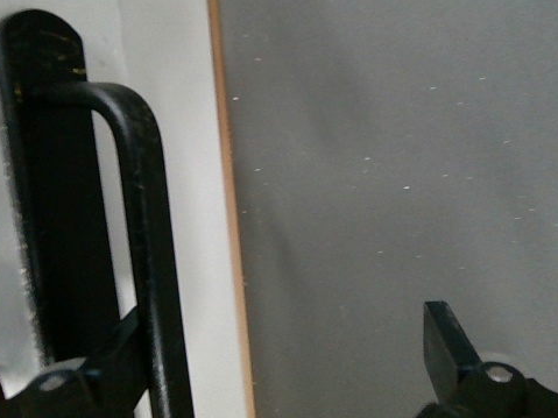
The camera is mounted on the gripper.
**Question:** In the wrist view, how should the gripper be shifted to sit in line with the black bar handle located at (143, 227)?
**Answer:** Approximately 3.6 centimetres left and 4.9 centimetres up.

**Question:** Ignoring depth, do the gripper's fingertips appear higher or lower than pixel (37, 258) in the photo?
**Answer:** The gripper's fingertips are lower in the photo.

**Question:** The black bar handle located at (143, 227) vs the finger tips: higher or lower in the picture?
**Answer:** The black bar handle located at (143, 227) is higher in the picture.

